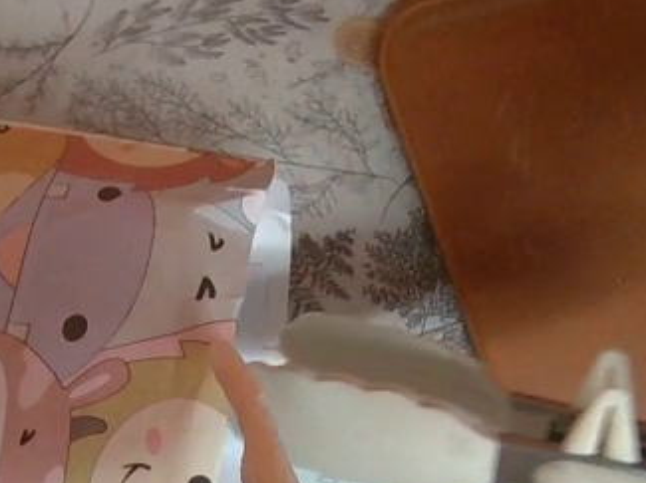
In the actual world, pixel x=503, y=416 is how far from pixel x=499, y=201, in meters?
roughly 0.167 m
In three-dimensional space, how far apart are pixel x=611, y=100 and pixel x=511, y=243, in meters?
roughly 0.095 m
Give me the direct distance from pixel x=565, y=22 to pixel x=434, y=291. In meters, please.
roughly 0.158 m
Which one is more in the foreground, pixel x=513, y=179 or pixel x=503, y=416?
pixel x=503, y=416
